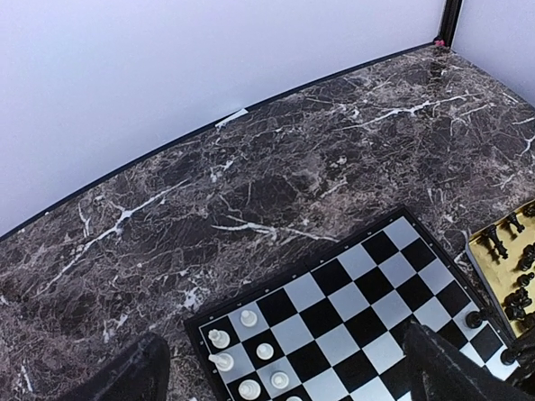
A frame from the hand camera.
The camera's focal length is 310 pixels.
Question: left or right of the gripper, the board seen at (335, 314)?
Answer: right

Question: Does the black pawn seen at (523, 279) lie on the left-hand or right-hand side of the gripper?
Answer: right

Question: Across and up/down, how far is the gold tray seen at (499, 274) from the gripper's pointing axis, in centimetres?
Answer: right by 25.7 centimetres / down by 12.9 centimetres

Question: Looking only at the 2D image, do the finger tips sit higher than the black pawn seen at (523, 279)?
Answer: no

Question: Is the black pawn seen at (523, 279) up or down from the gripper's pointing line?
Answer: down

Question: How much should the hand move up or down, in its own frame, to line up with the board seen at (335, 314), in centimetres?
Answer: down by 14.1 centimetres

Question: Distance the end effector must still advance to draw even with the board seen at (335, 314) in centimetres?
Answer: 14.3 centimetres

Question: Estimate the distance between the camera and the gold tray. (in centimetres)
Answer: 29.4 centimetres

